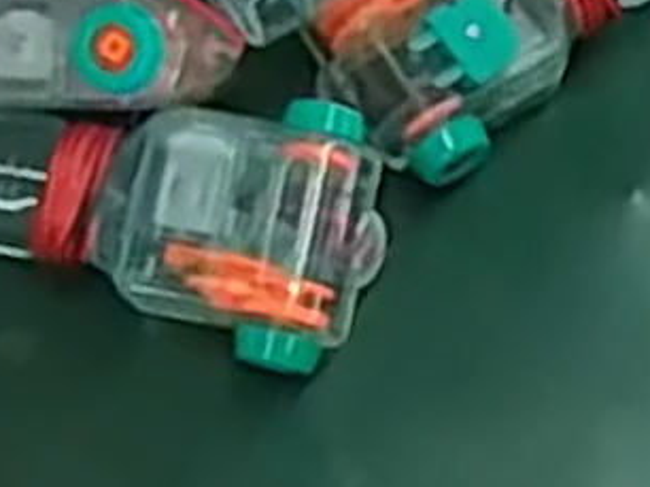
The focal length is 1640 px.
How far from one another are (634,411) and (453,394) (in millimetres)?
47

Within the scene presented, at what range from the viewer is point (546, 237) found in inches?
16.78

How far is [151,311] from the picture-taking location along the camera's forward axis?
399 millimetres

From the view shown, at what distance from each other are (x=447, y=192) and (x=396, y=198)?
0.014 metres

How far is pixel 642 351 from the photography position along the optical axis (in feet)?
1.385

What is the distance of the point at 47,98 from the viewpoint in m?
0.399

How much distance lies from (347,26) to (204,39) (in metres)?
0.046

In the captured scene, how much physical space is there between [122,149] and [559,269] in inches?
4.62

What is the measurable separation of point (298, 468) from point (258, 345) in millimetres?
32

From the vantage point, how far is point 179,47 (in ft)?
1.270

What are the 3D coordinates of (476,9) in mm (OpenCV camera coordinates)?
(38, -58, 404)

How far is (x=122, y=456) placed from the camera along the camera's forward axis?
403 millimetres

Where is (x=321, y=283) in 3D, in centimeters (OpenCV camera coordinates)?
(-0.1, 1.0, 39.7)

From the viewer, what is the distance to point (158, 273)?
0.397 metres

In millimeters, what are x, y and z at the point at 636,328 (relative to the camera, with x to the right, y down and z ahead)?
(81, 22, 423)

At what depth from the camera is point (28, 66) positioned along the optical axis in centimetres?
40.1

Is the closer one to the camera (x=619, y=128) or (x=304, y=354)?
(x=304, y=354)

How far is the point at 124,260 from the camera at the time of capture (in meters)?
0.395
